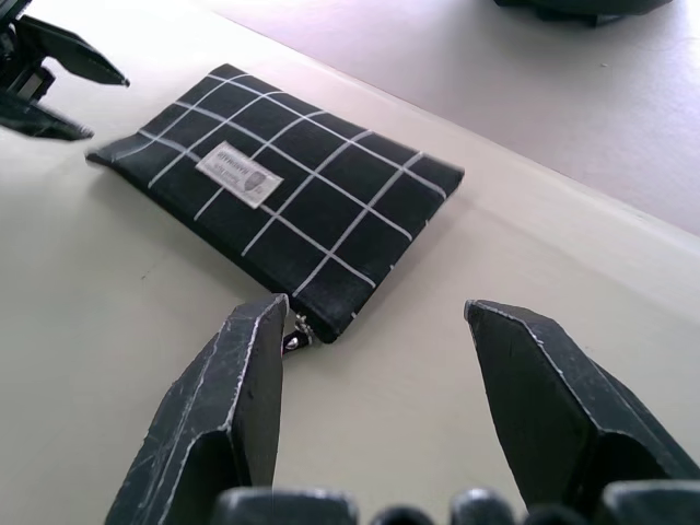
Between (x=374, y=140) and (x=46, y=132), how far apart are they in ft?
0.69

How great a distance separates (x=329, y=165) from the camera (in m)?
0.26

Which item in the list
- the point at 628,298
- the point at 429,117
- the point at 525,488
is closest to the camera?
the point at 525,488

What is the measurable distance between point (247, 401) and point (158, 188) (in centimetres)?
23.1

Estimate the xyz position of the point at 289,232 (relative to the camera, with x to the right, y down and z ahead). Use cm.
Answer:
(-3.0, -1.6, 23.8)

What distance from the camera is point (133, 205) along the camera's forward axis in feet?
0.92

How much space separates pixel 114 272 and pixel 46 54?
14.4 centimetres

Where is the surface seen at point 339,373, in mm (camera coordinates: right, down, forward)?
(-2, 55, 215)

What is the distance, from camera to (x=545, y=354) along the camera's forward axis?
0.228ft

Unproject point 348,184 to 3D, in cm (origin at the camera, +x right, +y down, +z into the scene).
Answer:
(0.2, -4.5, 25.1)

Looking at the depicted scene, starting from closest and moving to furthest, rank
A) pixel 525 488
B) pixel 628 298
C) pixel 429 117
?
pixel 525 488 → pixel 628 298 → pixel 429 117

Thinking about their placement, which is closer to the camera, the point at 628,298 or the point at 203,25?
the point at 628,298

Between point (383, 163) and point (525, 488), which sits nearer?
point (525, 488)

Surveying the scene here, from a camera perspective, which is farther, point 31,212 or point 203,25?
point 203,25

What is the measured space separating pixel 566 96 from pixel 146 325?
33.0 cm

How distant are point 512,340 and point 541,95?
305 mm

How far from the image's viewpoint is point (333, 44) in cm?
36.4

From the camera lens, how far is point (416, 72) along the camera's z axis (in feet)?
1.12

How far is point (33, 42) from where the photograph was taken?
25.5cm

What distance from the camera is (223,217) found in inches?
9.77

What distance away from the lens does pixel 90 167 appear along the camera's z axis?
29.7 cm

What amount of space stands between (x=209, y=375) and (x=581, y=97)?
0.35m

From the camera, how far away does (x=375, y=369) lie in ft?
0.70
